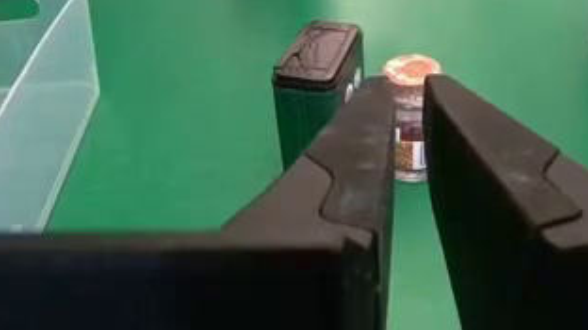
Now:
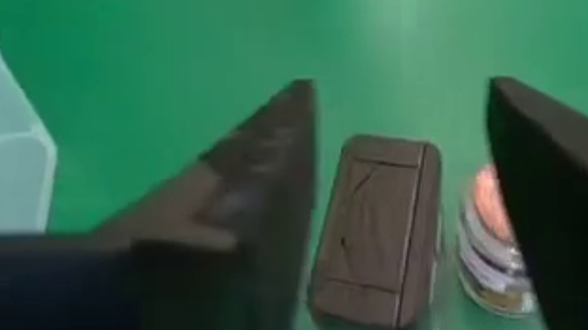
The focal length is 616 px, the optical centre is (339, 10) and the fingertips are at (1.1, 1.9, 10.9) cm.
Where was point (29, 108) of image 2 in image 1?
[91, 55]
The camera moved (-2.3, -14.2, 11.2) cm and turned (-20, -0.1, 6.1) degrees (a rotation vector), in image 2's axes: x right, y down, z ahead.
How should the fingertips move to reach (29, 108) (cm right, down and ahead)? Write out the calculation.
Same point in image 1: (91, 55)
Lens distortion: small
Corrected for the turn = (91, 55) rotated by (20, 0.1, -6.1) degrees = (80, -137)
Shift in y = -137 - 108 = -245 px
Pixels from centre = -137 - 10 = -147 px
Depth = (focal length * move down - pixels from centre * move ahead) / shift = (616 * (-14.2) - (-147) * 11.2) / (-245) = (-8747.2 - (-1646.4)) / (-245) = -7100.8 / (-245) = 29.0 cm
Right of the camera = (x - centre x) * depth / focal length = (29 - 339) * 29.0 / 616 = -14.6 cm
Down from the camera = (y - centre y) * depth / focal length = (108 - 10) * 29.0 / 616 = 4.6 cm
Offset = (right, down, depth) - fingertips = (-14.6, 4.6, 29.0) - (1.1, 1.9, 10.9) = (-15.7, 2.7, 18.1) cm
Is that point where the fingertips would close? no
